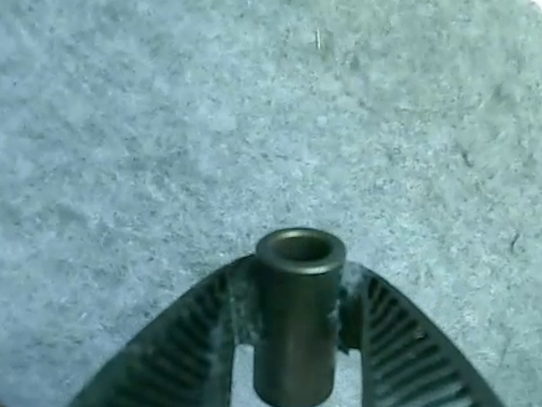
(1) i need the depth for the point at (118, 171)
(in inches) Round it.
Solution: That's 9 in.
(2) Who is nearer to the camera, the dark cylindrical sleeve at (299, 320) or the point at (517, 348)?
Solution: The dark cylindrical sleeve at (299, 320) is closer.
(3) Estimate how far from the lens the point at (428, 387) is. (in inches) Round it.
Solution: Looks like 3 in.
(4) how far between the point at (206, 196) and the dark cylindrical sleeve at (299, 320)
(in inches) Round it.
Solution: It comes to 5 in.
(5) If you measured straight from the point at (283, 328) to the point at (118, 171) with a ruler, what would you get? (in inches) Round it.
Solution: It comes to 5 in.
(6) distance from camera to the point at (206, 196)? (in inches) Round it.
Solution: That's 9 in.
